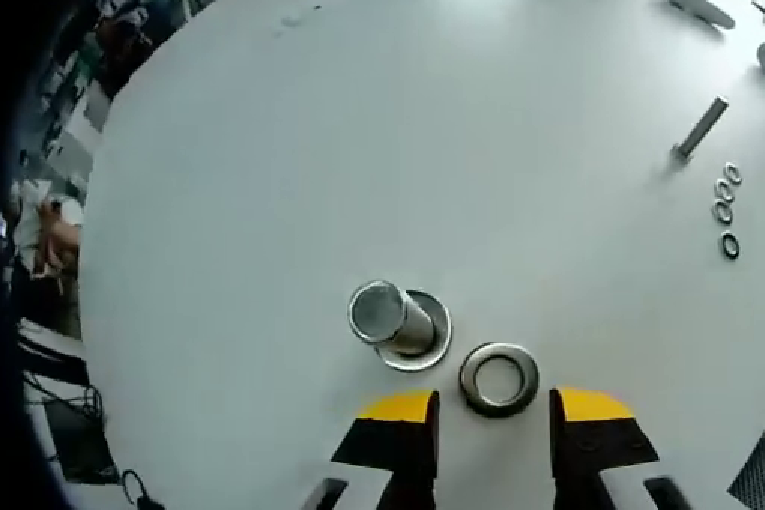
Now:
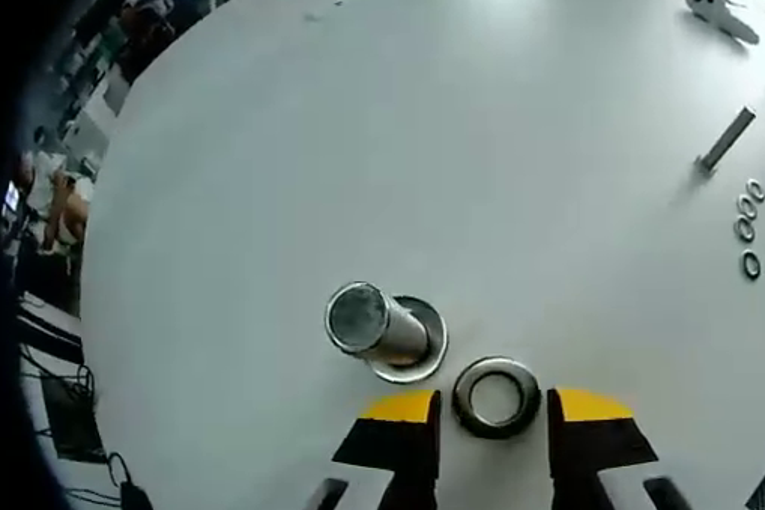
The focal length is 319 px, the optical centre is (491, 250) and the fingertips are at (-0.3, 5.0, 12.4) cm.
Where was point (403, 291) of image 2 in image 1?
[409, 286]
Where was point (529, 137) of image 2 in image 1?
[514, 132]
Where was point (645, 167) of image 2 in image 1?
[625, 156]
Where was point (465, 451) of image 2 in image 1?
[467, 435]
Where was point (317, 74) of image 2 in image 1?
[302, 78]
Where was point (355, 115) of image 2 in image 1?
[343, 117]
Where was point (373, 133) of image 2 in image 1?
[363, 133]
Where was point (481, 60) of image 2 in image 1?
[462, 59]
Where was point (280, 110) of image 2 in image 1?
[267, 114]
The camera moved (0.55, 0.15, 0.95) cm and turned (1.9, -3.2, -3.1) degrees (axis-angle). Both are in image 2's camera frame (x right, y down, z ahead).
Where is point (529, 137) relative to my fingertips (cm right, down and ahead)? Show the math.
In image 1: (514, 132)
Lens distortion: small
Corrected for the turn = (514, 132) rotated by (-1.9, 3.2, 3.1) degrees = (538, 145)
Disparity in x = 538 - 529 = 9 px, too small to triangulate
Depth by eye: about 18.0 cm
Right of the camera: about 2.3 cm
Down from the camera: about -6.7 cm
From the fingertips = (right, down, depth) - fingertips = (2.3, -6.7, 18.0) - (-0.3, 5.0, 12.4) = (2.6, -11.7, 5.6) cm
If I closed now, would that point be between the fingertips? no
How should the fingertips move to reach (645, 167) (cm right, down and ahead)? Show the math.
In image 1: (625, 156)
Lens distortion: too large to triangulate
Depth by eye: about 17.5 cm
Right of the camera: about 9.5 cm
Down from the camera: about -5.1 cm
From the fingertips = (right, down, depth) - fingertips = (9.5, -5.1, 17.5) - (-0.3, 5.0, 12.4) = (9.8, -10.1, 5.1) cm
If I closed now, would that point be between the fingertips? no
